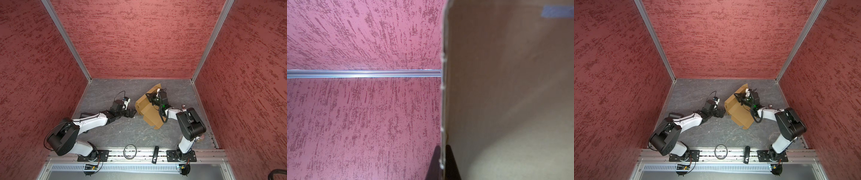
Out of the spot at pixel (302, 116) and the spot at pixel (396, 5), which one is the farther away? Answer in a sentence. In this photo, of the spot at pixel (302, 116) and the spot at pixel (396, 5), the more distant one is the spot at pixel (302, 116).
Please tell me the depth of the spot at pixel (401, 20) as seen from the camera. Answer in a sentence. Measured from the camera, the spot at pixel (401, 20) is 43.0 cm away.
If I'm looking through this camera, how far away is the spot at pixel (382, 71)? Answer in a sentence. The spot at pixel (382, 71) lies at roughly 78.4 cm from the camera.
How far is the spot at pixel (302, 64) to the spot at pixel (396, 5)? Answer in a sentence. Going straight from the spot at pixel (302, 64) to the spot at pixel (396, 5) covers 61.8 cm.
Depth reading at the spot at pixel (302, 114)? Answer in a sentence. Along the camera's viewing axis, the spot at pixel (302, 114) is 70.4 cm out.
